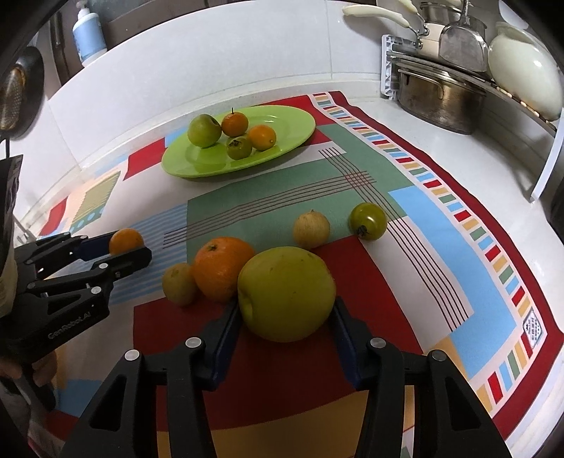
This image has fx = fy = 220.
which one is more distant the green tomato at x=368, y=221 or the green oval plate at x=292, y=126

green oval plate

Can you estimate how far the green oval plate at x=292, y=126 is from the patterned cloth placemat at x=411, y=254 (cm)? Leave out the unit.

22.8

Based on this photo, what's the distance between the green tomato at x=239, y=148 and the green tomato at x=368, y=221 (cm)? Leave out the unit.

16.2

